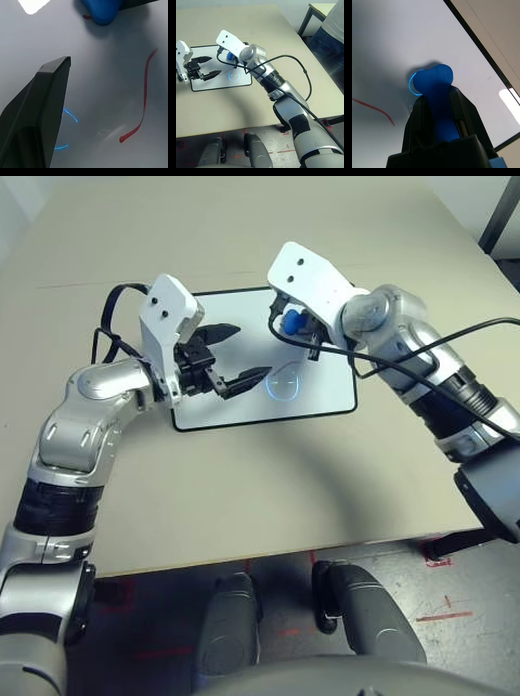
Can you tell how far point (33, 145) is from the camera? -> 0.087 m.
How far does the camera sit from point (33, 98)? -> 0.091 m.
What's the z-distance of point (1, 146) from the camera? -> 0.075 m.
How far would I have to move to get from point (32, 106) to point (33, 145) in a straight line? -> 0.012 m.
